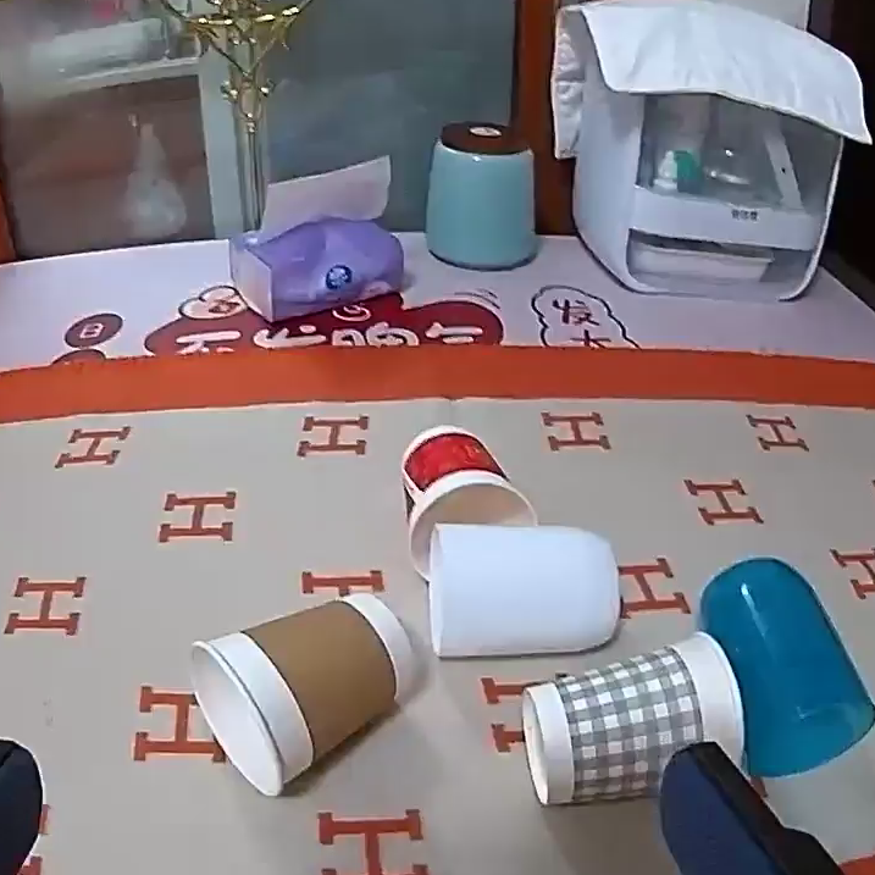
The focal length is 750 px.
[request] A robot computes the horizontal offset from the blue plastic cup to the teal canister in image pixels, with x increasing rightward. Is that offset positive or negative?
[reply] negative
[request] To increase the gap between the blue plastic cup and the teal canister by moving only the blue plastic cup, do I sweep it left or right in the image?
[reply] right
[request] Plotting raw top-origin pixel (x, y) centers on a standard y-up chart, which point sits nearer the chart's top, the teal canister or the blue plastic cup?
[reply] the blue plastic cup
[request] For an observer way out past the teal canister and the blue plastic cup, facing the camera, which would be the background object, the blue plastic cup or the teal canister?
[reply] the blue plastic cup
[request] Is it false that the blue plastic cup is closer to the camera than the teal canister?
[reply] no
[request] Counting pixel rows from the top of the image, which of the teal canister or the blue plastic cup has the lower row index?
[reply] the teal canister
